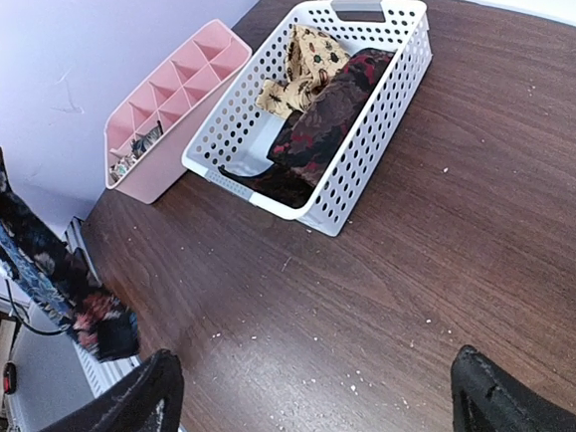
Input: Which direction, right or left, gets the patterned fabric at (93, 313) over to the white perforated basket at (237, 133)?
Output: Right.
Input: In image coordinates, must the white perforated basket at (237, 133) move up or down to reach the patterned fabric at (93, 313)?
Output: Down.
